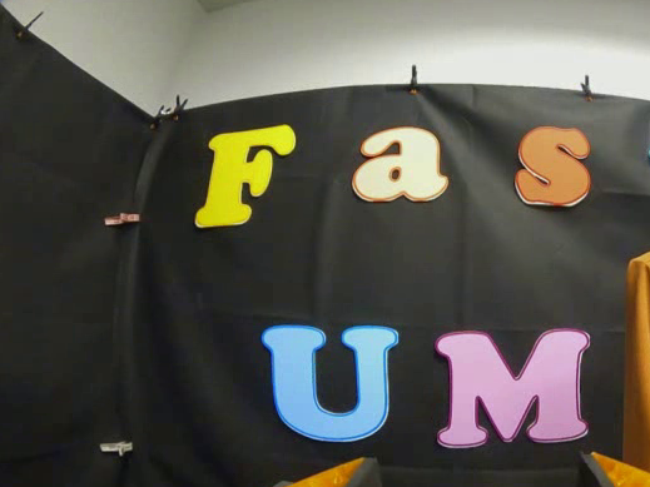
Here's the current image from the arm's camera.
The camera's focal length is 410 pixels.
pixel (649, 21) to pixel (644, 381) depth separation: 70 cm
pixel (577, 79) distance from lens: 100 cm
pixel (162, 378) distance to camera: 107 cm
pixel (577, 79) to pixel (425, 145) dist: 57 cm
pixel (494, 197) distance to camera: 94 cm
